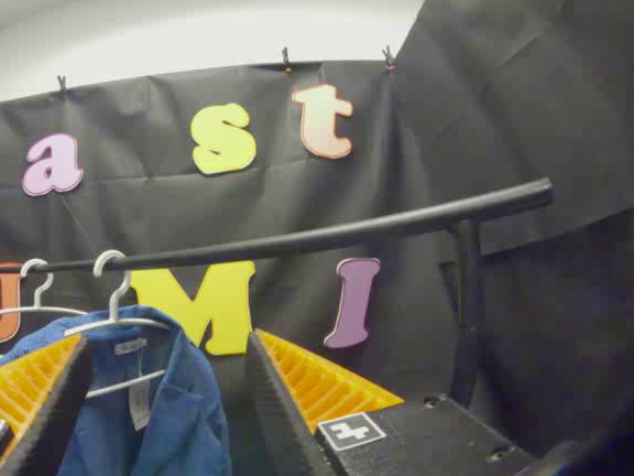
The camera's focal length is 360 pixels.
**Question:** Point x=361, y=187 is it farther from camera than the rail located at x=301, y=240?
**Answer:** yes

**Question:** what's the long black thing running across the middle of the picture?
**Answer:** a clothes rail

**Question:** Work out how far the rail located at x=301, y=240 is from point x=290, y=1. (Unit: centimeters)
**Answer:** about 186.0 centimeters

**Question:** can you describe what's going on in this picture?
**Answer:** a gripper with orange ribbed fingers is pointing at a black clothes rail, where a blue garment hangs on a white hanger and another white hanger sits to its left. behind it is a black sheet held up by clips, decorated with colourful cut-out letters. a bit of pale wall shows above the sheet.

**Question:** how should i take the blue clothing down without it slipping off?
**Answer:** lift it by the hanger's hook, keeping it level

